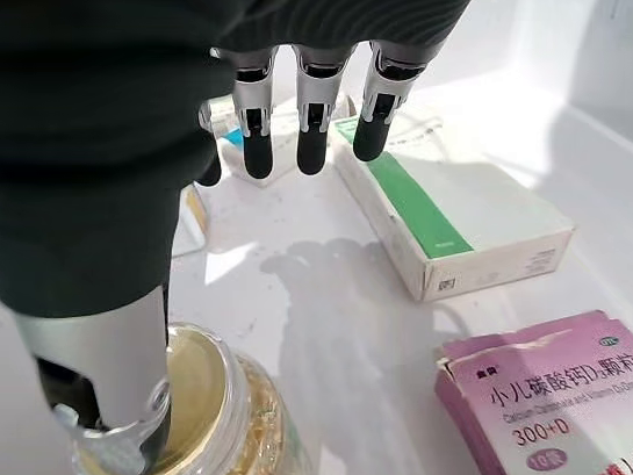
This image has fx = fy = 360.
Pick the farther one: the spot at pixel (585, 67) or the spot at pixel (515, 415).
1. the spot at pixel (515, 415)
2. the spot at pixel (585, 67)
2
Please give distance of the spot at pixel (515, 415) from the spot at pixel (387, 96).
1. 275 mm
2. 26 mm
3. 125 mm
4. 57 mm
3
how far apart the spot at pixel (592, 225) and the spot at pixel (585, 67)
1. 710 mm
2. 187 mm
3. 364 mm
2
Is distance camera to the spot at pixel (570, 302) smaller than 140 mm?
1. Yes
2. No
2
